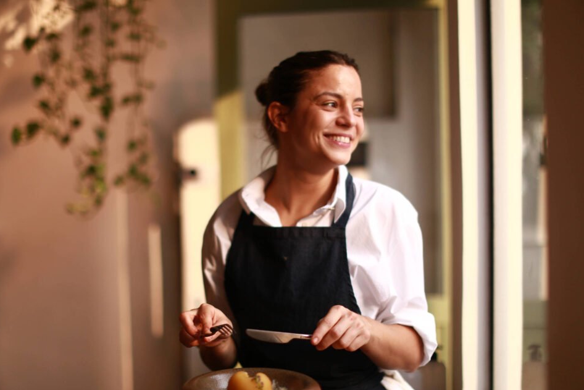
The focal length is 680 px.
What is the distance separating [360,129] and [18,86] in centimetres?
198

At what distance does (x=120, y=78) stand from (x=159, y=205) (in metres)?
0.54

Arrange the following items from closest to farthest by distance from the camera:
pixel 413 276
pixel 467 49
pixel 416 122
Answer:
1. pixel 413 276
2. pixel 467 49
3. pixel 416 122

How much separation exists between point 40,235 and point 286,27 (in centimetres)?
134

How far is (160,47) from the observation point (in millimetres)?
2769

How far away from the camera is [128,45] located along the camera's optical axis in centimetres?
277

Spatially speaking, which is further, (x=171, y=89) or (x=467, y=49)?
(x=171, y=89)

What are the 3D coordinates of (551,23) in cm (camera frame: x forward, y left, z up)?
(113, -43, 28)

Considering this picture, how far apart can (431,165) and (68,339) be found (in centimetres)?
166

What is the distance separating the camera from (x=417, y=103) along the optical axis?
2.50 meters

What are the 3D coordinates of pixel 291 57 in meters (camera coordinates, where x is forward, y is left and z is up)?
(1.37, 0.00, 0.28)

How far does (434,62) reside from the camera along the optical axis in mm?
2482

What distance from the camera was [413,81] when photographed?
2497 mm

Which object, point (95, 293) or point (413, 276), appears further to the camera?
point (95, 293)

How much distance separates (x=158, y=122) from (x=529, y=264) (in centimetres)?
172

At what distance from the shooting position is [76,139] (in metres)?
2.81

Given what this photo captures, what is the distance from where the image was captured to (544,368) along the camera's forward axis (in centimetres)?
126

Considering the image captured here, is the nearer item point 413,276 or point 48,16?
point 413,276

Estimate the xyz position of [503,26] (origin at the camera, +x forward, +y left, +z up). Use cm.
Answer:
(166, -51, 41)

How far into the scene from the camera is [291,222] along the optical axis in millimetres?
1387

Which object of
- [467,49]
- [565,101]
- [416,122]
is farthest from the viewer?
[416,122]

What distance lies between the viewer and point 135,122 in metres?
2.79

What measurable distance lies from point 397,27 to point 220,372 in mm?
1654
